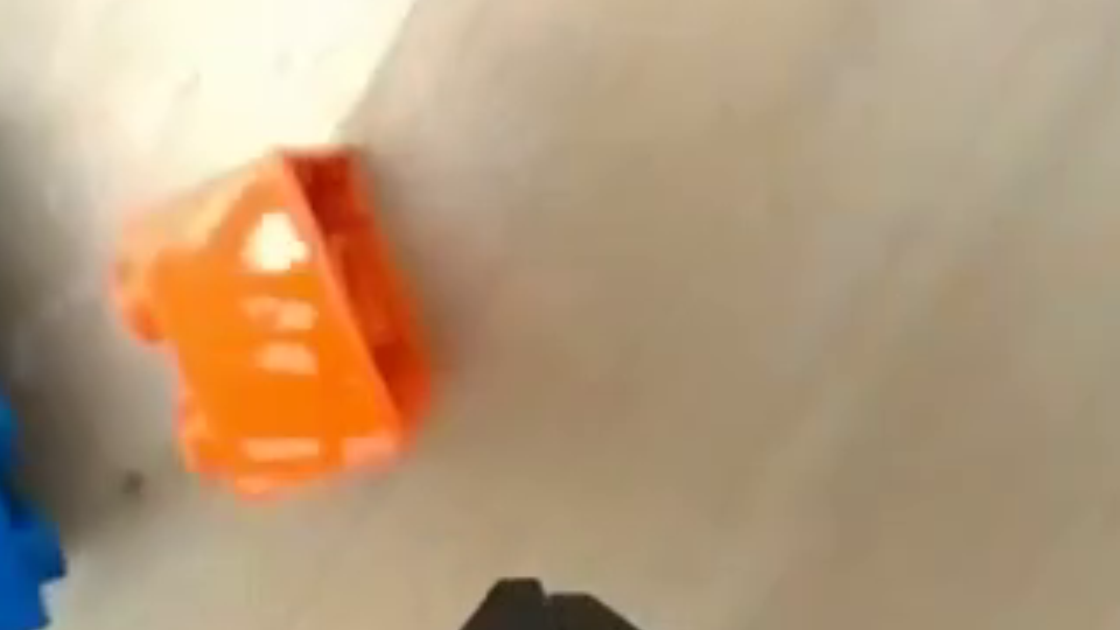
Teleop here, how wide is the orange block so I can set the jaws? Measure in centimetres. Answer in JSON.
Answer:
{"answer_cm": 3.0}
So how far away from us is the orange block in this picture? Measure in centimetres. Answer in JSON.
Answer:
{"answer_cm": 12.2}
